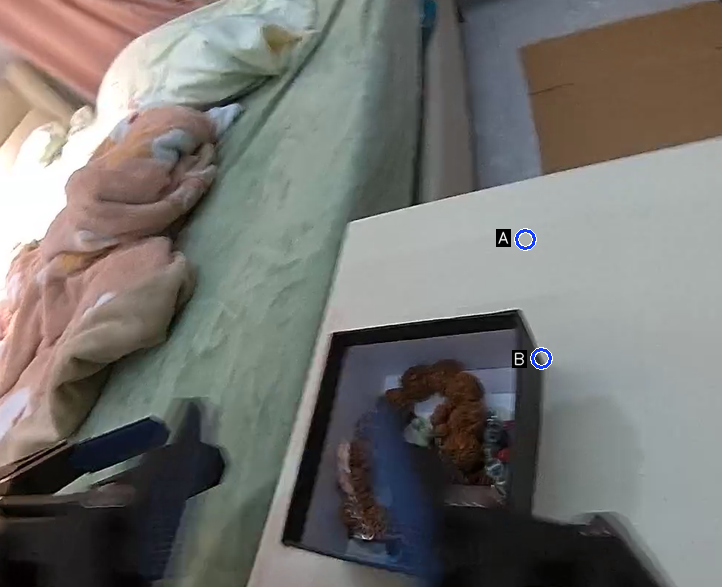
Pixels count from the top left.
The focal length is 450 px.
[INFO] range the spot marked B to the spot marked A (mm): 88
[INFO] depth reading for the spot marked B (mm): 224
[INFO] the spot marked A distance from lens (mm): 279
